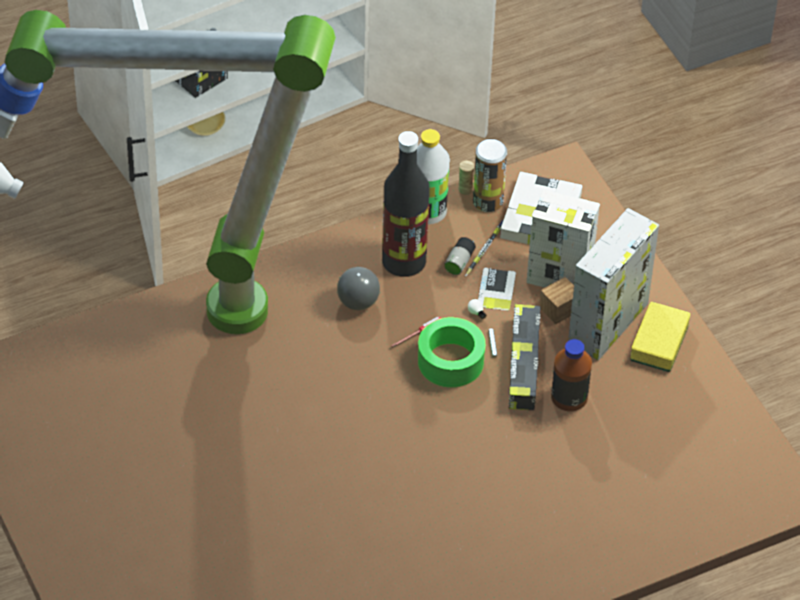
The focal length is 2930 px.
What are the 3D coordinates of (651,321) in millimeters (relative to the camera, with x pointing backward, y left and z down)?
(-4848, -417, 36)

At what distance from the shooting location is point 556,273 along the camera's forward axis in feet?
16.075

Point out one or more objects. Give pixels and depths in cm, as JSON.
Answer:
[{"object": "box", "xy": [524, 357], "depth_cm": 478.8}, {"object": "bottle", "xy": [405, 213], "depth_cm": 482.2}]

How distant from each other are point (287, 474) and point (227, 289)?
339mm

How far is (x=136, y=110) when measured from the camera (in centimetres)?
560.5

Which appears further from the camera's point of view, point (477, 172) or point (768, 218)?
point (768, 218)

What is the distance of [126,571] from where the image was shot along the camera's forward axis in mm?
4546

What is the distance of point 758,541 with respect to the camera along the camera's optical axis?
15.124 feet

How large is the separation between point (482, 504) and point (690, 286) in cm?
134.0

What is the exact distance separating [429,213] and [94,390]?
663mm

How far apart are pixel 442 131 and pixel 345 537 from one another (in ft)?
5.550

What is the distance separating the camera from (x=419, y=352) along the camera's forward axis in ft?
15.718

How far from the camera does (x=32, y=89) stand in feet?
15.039

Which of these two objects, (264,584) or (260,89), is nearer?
(264,584)

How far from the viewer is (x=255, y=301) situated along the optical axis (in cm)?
485.8

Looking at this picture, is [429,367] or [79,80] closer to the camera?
[429,367]

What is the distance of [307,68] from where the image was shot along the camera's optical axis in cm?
435.4

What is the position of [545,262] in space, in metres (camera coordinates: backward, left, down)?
(-4.888, -0.243, -0.063)
